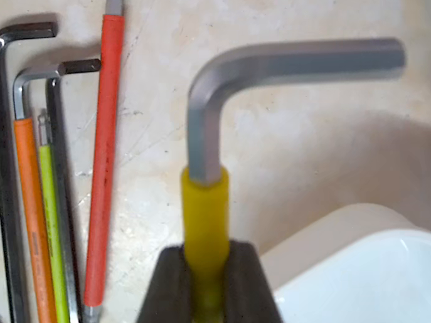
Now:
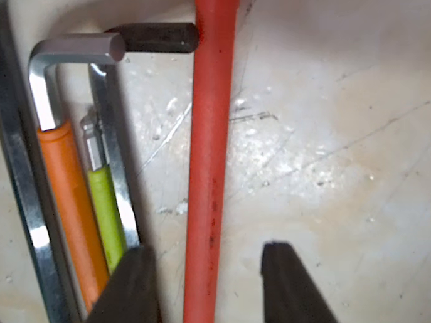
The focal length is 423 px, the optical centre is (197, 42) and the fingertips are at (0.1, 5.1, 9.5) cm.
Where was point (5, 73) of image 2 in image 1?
out of view
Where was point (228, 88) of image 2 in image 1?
[117, 95]
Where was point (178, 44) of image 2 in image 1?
[92, 68]
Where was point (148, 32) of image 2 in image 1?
[77, 63]
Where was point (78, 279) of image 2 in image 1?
[25, 218]
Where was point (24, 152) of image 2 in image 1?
[2, 137]
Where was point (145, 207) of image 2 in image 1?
[69, 172]
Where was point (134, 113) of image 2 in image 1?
[67, 113]
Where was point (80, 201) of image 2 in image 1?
[33, 164]
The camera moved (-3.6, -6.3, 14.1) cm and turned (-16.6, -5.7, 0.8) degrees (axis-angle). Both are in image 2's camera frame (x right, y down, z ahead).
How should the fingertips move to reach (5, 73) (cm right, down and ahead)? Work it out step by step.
In image 1: out of view, so can't triangulate
Depth by eye ≈ 14.8 cm
Right of the camera = (x - centre x) * depth / focal length = (5 - 197) * 14.8 / 423 = -6.7 cm
Down from the camera = (y - centre y) * depth / focal length = (73 - 42) * 14.8 / 423 = 1.1 cm
From the fingertips = (right, down, depth) - fingertips = (-6.7, 1.1, 14.8) - (0.1, 5.1, 9.5) = (-6.8, -4.0, 5.3) cm
Between the fingers? no
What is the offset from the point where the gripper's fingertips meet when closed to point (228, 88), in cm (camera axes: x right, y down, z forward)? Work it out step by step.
In image 1: (117, 95)
Lens distortion: small
Corrected for the turn = (117, 95) rotated by (16.6, 5.7, -0.8) degrees = (160, -28)
Parallax in y = -28 - 88 = -116 px
Pixels from centre = -28 - 42 = -70 px
Depth = (focal length * move down - pixels from centre * move ahead) / parallax = (423 * (-6.3) - (-70) * 14.1) / (-116) = (-2664.9 - (-987)) / (-116) = -1677.9 / (-116) = 14.5 cm
Right of the camera = (x - centre x) * depth / focal length = (228 - 197) * 14.5 / 423 = 1.1 cm
Down from the camera = (y - centre y) * depth / focal length = (88 - 42) * 14.5 / 423 = 1.6 cm
From the fingertips = (right, down, depth) - fingertips = (1.1, 1.6, 14.5) - (0.1, 5.1, 9.5) = (1.0, -3.5, 5.0) cm
Between the fingers? no
